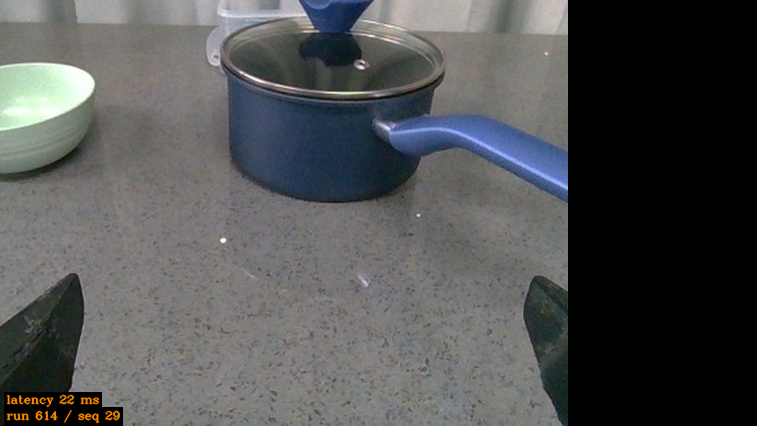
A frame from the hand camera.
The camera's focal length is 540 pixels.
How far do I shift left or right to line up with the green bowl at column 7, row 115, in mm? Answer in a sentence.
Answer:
To line the gripper up with the green bowl at column 7, row 115, it needs to move 224 mm left.
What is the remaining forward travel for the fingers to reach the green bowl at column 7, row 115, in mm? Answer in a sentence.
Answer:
In the gripper's forward direction, the gap from the tips to the green bowl at column 7, row 115 measures 360 mm.
